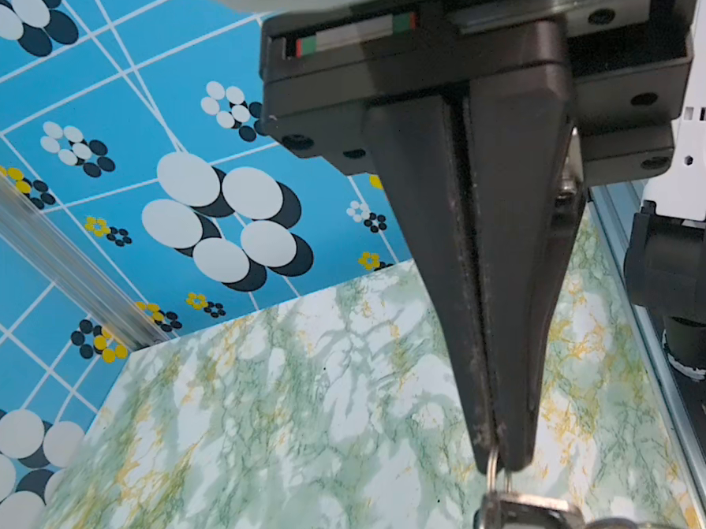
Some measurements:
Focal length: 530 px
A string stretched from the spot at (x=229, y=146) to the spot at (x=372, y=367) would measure 32.7 centimeters.
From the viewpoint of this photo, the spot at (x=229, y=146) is 72.5 centimeters away.
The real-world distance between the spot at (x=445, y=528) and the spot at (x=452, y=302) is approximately 37.7 centimeters.
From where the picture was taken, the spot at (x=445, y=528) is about 43.0 centimeters away.
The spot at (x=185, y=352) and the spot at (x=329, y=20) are 74.9 centimeters apart.
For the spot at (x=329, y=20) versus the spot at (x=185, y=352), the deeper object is the spot at (x=185, y=352).
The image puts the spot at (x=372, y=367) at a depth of 60.6 centimeters.
